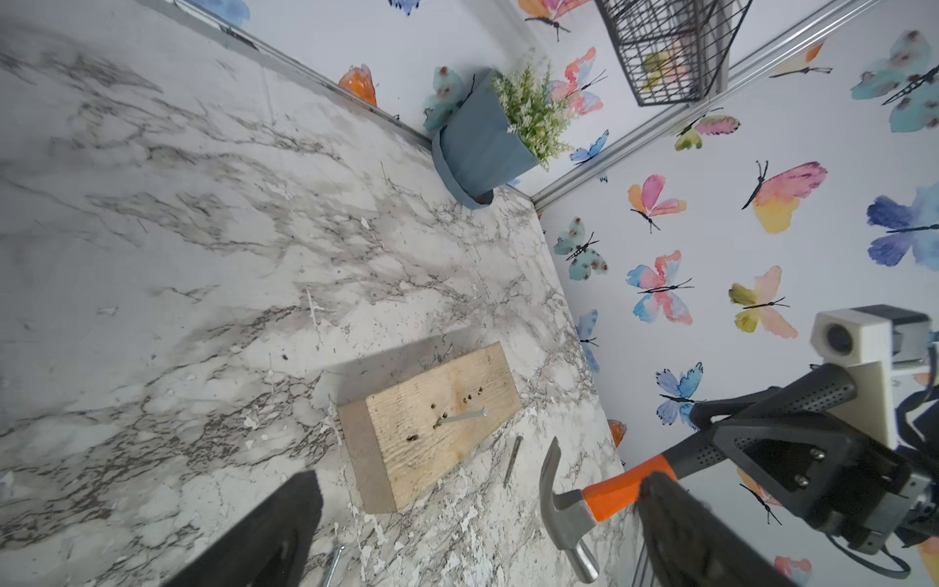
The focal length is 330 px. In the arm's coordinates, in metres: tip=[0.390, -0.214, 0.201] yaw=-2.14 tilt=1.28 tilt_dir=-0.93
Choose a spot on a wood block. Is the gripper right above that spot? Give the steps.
Wood block: at (402, 453)
Going straight down, the gripper lands at: (234, 525)
Gap right in the picture ≈ 0.085 m
Gap up in the picture ≈ 0.046 m
Picture right, in the arm's axes = (cos(yaw), sin(yaw)) = (cos(-2.14), sin(-2.14)) = (-0.539, -0.842)
Picture up, in the arm's axes = (-sin(yaw), cos(yaw)) = (0.842, -0.539)
Move = gap right × picture right + gap up × picture up = 0.085 × (-0.539, -0.842) + 0.046 × (0.842, -0.539) = (-0.007, -0.096) m
Target = tip + move = (0.390, -0.214) + (-0.007, -0.096) = (0.383, -0.310) m
Length of the move = √((-0.007)² + (-0.096)²) = 0.096 m
Lined up (within 0.02 m)? 0.096 ≥ 0.02, so no
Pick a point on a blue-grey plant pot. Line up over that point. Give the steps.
Blue-grey plant pot: at (480, 155)
Going straight down, the gripper lands at: (234, 525)
Gap right in the picture ≈ 0.119 m
Gap up in the picture ≈ 0.404 m
Picture right, in the arm's axes = (cos(yaw), sin(yaw)) = (cos(-2.14), sin(-2.14)) = (-0.539, -0.842)
Picture up, in the arm's axes = (-sin(yaw), cos(yaw)) = (0.842, -0.539)
Move = gap right × picture right + gap up × picture up = 0.119 × (-0.539, -0.842) + 0.404 × (0.842, -0.539) = (0.276, -0.318) m
Target = tip + move = (0.390, -0.214) + (0.276, -0.318) = (0.666, -0.532) m
Length of the move = √(0.276² + (-0.318)²) = 0.421 m
Lined up before the move (within 0.02 m)? 0.421 ≥ 0.02, so no
